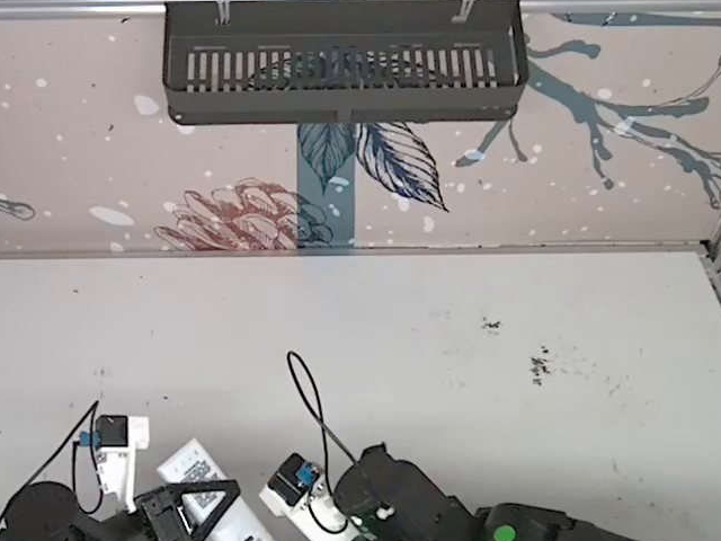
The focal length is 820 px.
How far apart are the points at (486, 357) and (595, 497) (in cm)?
23.6
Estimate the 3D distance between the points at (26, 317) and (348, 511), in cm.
74.0
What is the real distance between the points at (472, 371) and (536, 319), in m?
0.14
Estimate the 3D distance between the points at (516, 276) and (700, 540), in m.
0.45
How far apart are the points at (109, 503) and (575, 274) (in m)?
0.80
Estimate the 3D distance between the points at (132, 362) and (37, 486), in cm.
45.3
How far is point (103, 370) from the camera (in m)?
1.12
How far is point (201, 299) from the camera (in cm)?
121.5
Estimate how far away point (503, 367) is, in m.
1.11
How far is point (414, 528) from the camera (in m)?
0.59
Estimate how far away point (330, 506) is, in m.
0.98
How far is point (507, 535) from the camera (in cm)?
58.0
